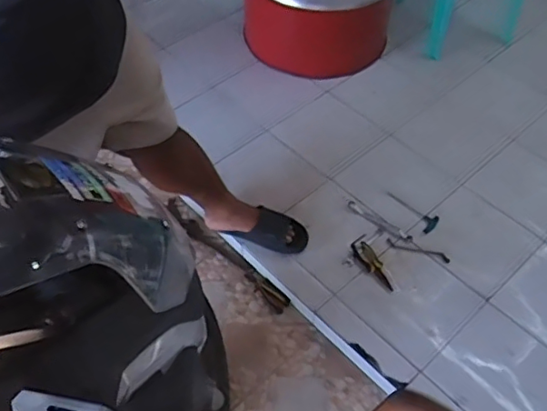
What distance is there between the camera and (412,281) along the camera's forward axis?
171.5 centimetres

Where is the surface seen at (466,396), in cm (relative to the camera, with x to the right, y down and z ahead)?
(49.7, 49.2, 149.3)

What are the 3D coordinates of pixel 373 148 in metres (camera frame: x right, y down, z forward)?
(0.349, -0.198, 2.019)

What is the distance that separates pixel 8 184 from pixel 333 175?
4.733ft

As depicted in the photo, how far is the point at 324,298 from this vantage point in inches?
64.70

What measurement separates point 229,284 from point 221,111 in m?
0.678

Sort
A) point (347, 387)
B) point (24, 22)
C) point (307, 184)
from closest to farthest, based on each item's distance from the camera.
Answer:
point (24, 22), point (347, 387), point (307, 184)

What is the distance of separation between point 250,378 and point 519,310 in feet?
3.451

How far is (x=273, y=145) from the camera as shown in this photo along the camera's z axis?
2064 millimetres

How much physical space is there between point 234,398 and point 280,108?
1054 mm

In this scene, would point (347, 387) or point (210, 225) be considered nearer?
point (347, 387)

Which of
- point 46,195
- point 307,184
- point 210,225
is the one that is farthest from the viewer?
point 307,184

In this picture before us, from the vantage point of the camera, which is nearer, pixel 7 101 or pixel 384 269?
pixel 7 101

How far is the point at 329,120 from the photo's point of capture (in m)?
2.121

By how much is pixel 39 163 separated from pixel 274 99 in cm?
157.1

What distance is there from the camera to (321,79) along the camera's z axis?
226.1cm

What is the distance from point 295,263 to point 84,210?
1.112 m

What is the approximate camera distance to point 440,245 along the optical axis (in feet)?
5.723

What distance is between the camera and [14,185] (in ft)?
1.892

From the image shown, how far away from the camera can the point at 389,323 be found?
1604 millimetres

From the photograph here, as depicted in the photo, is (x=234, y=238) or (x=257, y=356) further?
(x=234, y=238)

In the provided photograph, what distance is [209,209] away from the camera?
1.630 meters

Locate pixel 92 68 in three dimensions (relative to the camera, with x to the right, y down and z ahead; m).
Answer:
(-0.308, -0.232, 0.987)
